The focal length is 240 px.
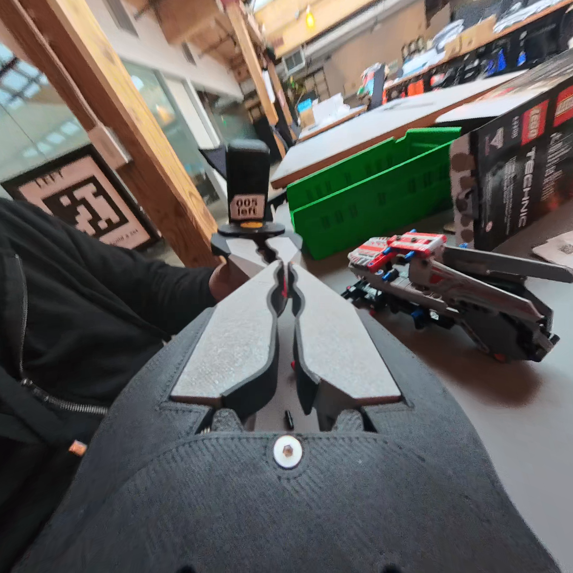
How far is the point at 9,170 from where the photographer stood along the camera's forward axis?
1710 millimetres

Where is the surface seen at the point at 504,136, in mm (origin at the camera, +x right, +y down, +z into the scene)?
(206, -142, 227)

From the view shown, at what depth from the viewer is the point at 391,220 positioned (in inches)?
15.68

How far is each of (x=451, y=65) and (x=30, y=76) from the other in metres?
4.121

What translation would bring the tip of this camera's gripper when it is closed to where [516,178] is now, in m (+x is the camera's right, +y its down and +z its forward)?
(0.242, -0.100, 0.100)

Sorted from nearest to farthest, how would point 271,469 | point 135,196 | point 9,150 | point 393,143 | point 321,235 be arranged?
1. point 271,469
2. point 321,235
3. point 393,143
4. point 135,196
5. point 9,150

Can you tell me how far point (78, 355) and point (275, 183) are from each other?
0.731 m

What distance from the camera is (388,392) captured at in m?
0.066

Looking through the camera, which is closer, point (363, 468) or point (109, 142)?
point (363, 468)

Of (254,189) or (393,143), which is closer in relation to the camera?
(254,189)

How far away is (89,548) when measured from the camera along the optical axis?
0.125 ft

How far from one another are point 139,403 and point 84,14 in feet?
4.158

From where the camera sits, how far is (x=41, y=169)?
0.646m

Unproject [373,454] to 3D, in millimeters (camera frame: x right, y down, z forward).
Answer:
(18, 35, 49)

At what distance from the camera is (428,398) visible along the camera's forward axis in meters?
0.064

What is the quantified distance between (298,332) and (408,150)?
1.922ft

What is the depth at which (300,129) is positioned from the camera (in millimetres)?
4869

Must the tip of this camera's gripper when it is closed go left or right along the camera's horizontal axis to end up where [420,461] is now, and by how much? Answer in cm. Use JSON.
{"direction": "right", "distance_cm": 2.7}

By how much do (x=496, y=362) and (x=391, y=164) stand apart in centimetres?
47.2

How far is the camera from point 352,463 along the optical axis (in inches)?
1.89

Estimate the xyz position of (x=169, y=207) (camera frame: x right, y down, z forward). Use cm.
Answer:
(-47.2, -31.8, 96.5)

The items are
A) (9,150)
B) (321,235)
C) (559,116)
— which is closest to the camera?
(559,116)

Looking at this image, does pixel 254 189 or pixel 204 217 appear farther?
pixel 204 217

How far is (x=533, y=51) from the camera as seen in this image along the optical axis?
2256 mm

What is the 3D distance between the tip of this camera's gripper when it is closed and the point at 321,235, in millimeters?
264

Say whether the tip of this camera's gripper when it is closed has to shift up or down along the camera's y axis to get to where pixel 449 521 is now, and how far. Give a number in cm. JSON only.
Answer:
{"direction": "down", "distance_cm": 5.4}

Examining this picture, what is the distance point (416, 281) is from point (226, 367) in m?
0.186
